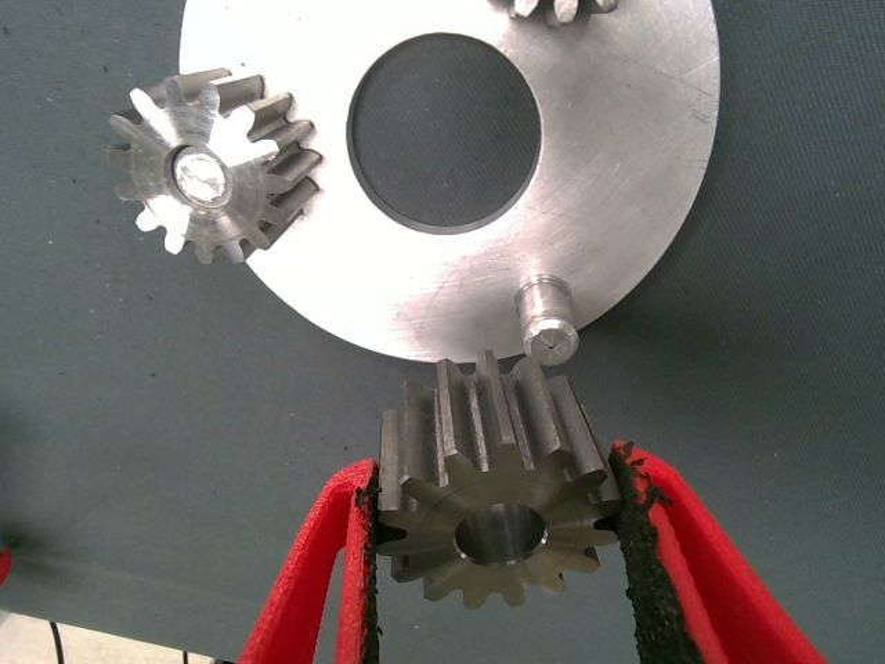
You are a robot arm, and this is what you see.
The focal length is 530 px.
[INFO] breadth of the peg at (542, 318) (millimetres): 14
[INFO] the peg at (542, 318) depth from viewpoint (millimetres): 139
